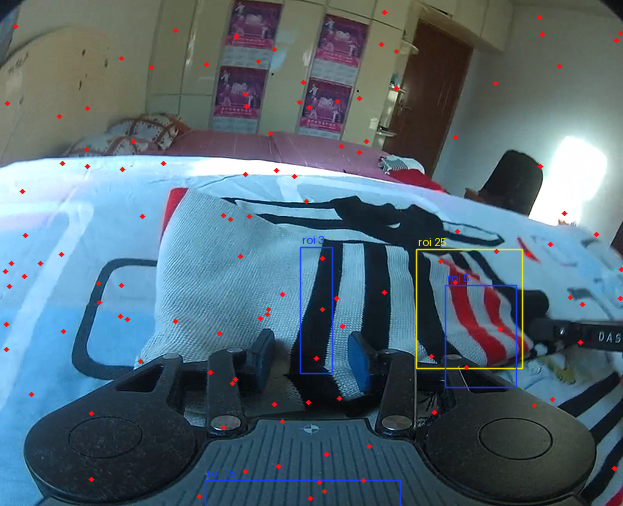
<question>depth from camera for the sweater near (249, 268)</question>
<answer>The estimated depth of the sweater near (249, 268) from the camera is 194 millimeters.</answer>
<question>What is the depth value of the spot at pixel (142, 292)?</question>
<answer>The distance between the lens and the spot at pixel (142, 292) is 175 millimeters.</answer>
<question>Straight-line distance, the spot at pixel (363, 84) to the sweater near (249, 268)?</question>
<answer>The distance of the spot at pixel (363, 84) from the sweater near (249, 268) is about 2639 millimeters.</answer>
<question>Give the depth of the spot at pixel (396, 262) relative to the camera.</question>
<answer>From where the picture was taken, the spot at pixel (396, 262) is about 220 millimeters away.</answer>
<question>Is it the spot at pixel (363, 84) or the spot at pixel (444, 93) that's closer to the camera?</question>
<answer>Between the spot at pixel (363, 84) and the spot at pixel (444, 93), the one more in the foreground is the spot at pixel (363, 84).</answer>
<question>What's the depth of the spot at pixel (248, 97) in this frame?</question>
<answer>The scene depth at the spot at pixel (248, 97) is 2096 millimeters.</answer>
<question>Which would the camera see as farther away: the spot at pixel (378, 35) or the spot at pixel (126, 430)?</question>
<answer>Of the two, the spot at pixel (378, 35) and the spot at pixel (126, 430), the farther is the spot at pixel (378, 35).</answer>
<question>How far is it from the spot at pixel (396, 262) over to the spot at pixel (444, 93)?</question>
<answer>Going straight from the spot at pixel (396, 262) to the spot at pixel (444, 93) covers 3612 millimeters.</answer>
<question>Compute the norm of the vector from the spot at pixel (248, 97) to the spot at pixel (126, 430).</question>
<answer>Straight-line distance, the spot at pixel (248, 97) to the spot at pixel (126, 430): 2569 millimeters.</answer>
